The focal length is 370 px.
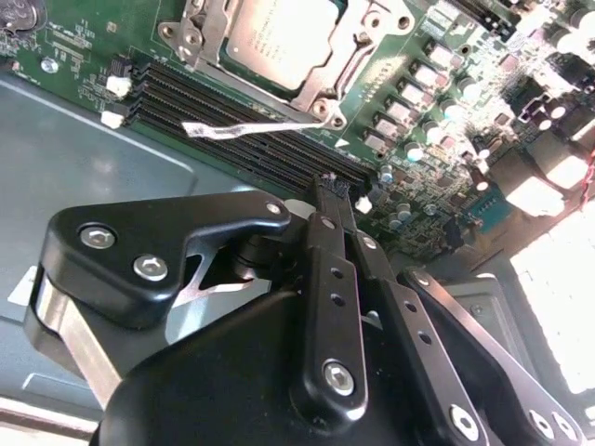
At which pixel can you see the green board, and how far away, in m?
[85,65], 0.189 m

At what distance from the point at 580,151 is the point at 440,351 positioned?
0.506 feet

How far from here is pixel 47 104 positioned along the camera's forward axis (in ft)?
0.650

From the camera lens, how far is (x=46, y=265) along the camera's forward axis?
2.81 inches

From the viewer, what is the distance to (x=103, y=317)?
0.070 m

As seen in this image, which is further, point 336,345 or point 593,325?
point 593,325

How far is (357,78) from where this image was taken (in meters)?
0.182

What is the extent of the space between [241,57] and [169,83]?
44 mm

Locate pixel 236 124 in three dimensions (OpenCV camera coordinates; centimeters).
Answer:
(-3.3, -5.3, 20.1)

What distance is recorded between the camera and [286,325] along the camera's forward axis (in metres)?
0.079

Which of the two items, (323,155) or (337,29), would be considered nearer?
(337,29)

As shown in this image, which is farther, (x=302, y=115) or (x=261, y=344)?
(x=302, y=115)

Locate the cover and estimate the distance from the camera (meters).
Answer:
(362,51), 0.168 meters

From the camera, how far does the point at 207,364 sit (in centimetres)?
6.3

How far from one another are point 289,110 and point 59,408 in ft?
0.516

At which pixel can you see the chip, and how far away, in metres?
(280,38), 0.164 metres

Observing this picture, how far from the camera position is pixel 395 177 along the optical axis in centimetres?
21.6

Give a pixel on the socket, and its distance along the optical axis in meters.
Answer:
(327, 113), 0.188 meters

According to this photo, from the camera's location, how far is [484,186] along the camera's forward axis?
8.03 inches

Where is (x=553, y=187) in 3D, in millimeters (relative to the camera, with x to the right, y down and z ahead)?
(128, -17, 182)

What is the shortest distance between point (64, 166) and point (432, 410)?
0.616 ft
